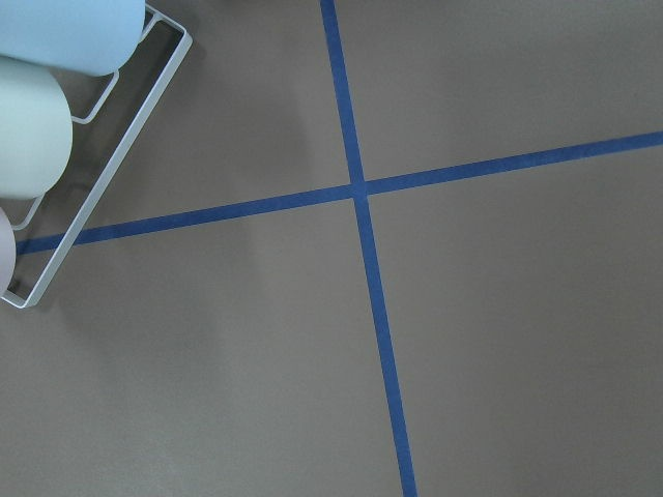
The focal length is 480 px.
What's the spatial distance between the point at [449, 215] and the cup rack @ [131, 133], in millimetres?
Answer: About 230 mm, straight-line.
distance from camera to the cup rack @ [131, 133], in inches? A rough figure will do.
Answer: Depth: 13 in.
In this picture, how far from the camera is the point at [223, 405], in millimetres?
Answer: Estimated at 348 mm.
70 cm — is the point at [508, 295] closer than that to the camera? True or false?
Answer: True
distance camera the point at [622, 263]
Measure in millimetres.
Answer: It's roughly 343 mm from the lens.
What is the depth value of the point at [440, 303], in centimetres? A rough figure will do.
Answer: I'd say 34 cm.
